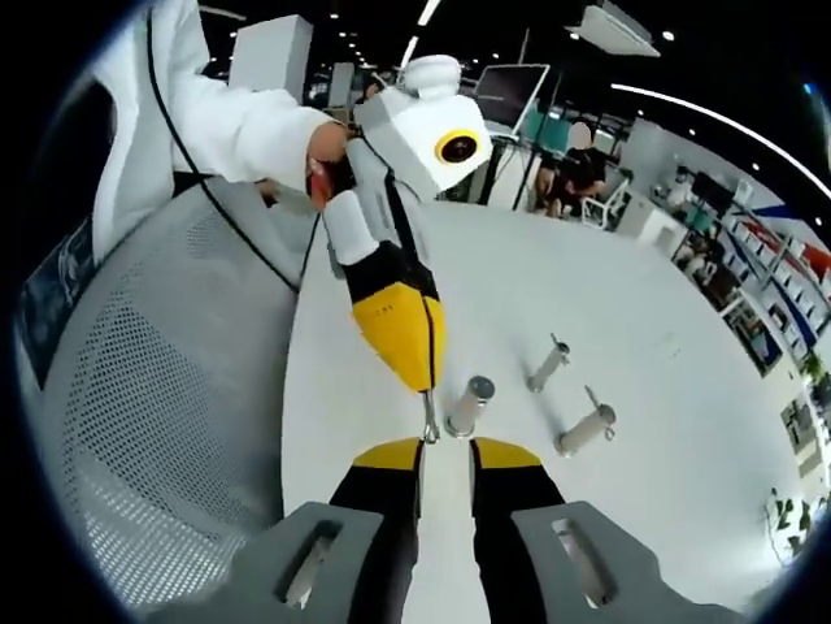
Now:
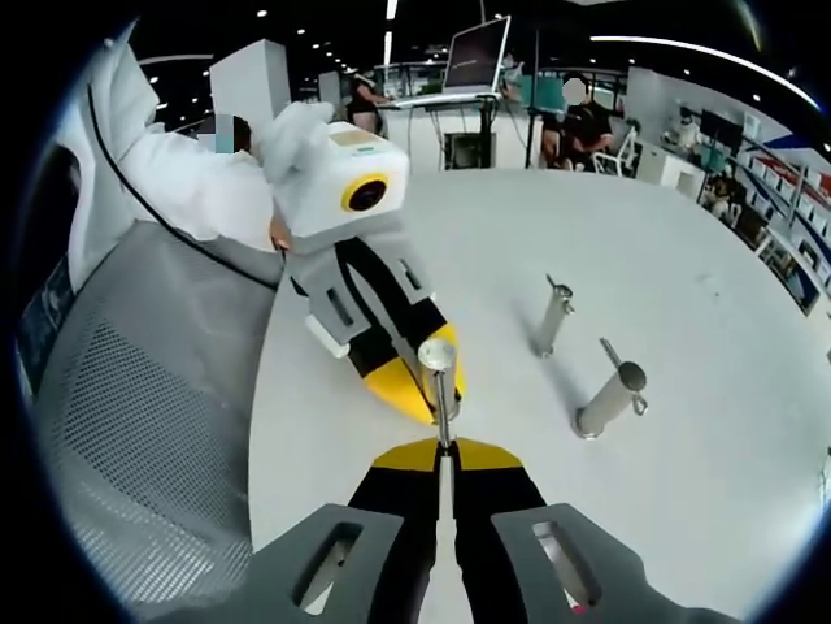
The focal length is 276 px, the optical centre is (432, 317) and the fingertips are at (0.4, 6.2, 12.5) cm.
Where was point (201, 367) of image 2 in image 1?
[223, 362]
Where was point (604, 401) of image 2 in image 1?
[581, 430]
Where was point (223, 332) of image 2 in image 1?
[247, 326]
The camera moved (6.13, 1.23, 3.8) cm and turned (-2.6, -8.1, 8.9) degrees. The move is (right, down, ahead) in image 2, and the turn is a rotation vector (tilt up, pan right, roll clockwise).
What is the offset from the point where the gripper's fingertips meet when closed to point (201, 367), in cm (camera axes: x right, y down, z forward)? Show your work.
In image 1: (223, 362)
Lens distortion: too large to triangulate
Depth by eye ≈ 18.8 cm
Right of the camera ≈ -21.7 cm
Down from the camera ≈ 4.7 cm
From the fingertips = (right, down, depth) − fingertips = (-21.7, 4.7, 18.8) − (0.4, 6.2, 12.5) = (-22.1, -1.5, 6.3) cm
Between the fingers? no
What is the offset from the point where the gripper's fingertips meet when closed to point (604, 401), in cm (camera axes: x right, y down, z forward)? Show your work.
In image 1: (581, 430)
Lens distortion: too large to triangulate
Depth by eye ≈ 13.2 cm
Right of the camera ≈ 10.0 cm
Down from the camera ≈ 4.8 cm
From the fingertips = (right, down, depth) − fingertips = (10.0, 4.8, 13.2) − (0.4, 6.2, 12.5) = (9.6, -1.4, 0.7) cm
Between the fingers? no
